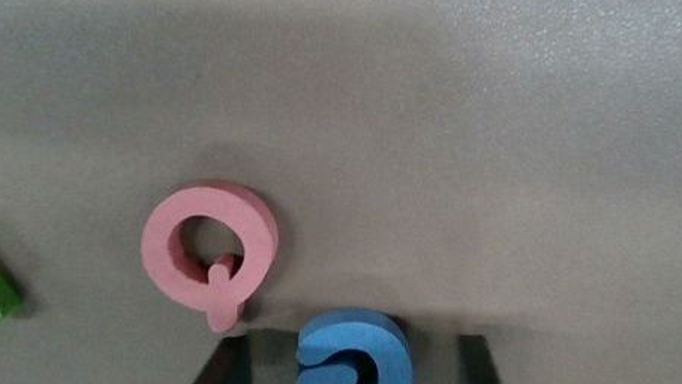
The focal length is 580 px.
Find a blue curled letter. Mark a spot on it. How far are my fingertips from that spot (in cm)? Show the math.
Where the fingertips would meet: pixel (353, 362), depth ≈ 16.4 cm
Blue curled letter: pixel (352, 368), depth ≈ 15.1 cm
Forward = object depth - fingertip depth = 15.1 - 16.4 = -1.3 cm
Right of the fingertips ≈ 0.1 cm
Down from the fingertips ≈ -0.3 cm
Straight-line distance = sqrt(forward^2 + right^2 + down^2) = sqrt((-1.3)^2 + 0.1^2 + (-0.3)^2) = 1.3 cm
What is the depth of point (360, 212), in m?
0.15
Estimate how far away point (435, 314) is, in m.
0.16
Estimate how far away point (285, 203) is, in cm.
14.9
